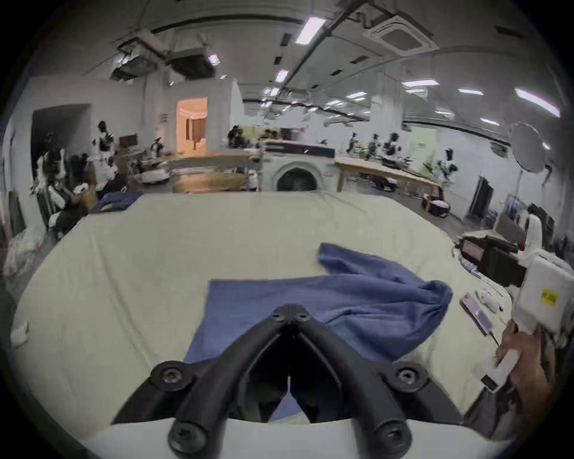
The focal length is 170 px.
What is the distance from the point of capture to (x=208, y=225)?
54.7 cm

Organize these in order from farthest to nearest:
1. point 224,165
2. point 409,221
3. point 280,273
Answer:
point 224,165
point 409,221
point 280,273

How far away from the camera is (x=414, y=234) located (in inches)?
25.14

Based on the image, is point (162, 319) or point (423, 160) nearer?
point (162, 319)

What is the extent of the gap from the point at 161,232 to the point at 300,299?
49.0 cm

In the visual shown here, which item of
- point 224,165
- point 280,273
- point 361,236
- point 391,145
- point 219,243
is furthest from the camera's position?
point 391,145

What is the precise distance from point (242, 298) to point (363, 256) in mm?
317

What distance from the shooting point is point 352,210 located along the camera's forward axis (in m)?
0.781

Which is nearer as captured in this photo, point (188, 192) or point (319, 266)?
point (319, 266)

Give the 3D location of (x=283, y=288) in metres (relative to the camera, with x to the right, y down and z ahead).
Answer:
(-0.007, 0.122, 0.340)

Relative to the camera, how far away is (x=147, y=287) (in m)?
0.284

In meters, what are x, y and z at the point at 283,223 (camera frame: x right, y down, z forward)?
(-0.013, -0.023, 0.607)

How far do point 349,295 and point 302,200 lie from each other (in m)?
0.601

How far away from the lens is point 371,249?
50.8 cm

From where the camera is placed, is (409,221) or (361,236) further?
(409,221)

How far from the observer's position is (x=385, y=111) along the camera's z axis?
181.93 inches

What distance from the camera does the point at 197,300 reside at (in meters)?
0.293

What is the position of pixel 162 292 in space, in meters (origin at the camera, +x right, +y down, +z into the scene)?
(-0.266, 0.133, 0.286)

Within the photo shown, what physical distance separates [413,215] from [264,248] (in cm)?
93.8

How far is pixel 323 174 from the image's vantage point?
53.36 inches

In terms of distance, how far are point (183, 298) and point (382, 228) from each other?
2.377 ft

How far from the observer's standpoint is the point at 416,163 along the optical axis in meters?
3.750

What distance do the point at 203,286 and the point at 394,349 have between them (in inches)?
15.46
